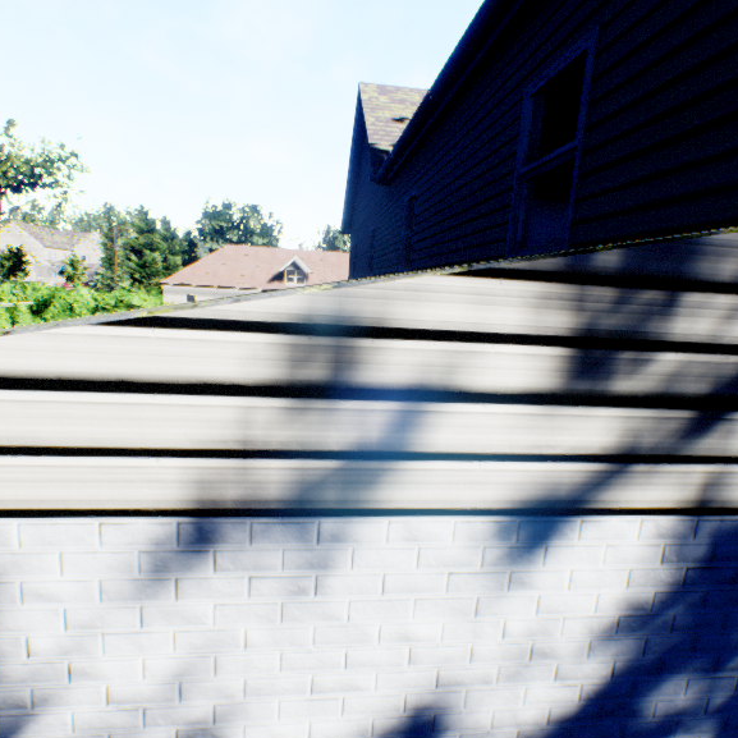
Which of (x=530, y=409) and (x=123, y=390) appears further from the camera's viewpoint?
(x=530, y=409)

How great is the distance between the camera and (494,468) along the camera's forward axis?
114 cm

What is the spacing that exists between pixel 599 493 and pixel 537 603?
14.8 inches

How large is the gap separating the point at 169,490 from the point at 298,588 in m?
0.44

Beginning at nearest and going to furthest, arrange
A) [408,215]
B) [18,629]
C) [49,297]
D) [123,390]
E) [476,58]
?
[123,390] < [18,629] < [476,58] < [408,215] < [49,297]

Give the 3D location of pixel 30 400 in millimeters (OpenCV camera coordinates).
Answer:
(-797, 74, 932)

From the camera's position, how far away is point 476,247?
4963mm

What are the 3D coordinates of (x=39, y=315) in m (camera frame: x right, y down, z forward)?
(-20.12, -3.30, 24.03)

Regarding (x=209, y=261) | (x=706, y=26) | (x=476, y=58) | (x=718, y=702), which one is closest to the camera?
(x=718, y=702)

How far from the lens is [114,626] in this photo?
1076 mm

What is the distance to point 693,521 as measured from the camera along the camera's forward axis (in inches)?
50.2

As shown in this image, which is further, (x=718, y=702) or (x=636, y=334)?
(x=718, y=702)

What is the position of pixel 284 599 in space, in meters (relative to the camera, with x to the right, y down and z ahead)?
(-0.23, 0.63, 1.13)

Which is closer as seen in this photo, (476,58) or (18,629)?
(18,629)

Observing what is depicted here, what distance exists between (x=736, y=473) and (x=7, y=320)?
102 ft

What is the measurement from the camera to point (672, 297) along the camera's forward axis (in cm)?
112

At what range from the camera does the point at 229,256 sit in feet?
139

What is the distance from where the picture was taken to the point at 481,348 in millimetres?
1068

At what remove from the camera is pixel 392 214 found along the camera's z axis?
1015 cm

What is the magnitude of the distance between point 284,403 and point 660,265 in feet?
3.41

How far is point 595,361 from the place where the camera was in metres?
1.12

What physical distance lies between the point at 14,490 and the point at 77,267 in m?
72.5

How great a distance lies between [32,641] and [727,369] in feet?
6.59
